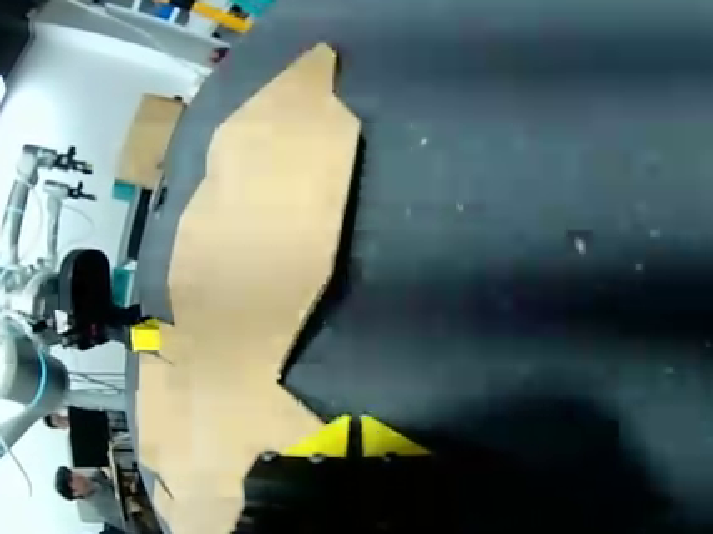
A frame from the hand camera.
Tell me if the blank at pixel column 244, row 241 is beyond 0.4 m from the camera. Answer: no
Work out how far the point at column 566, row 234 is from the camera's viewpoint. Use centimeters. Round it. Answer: 7 cm
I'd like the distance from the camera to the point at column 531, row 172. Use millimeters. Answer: 78 mm
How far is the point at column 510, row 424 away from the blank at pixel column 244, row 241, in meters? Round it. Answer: 0.17 m
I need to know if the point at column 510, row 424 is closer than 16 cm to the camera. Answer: yes
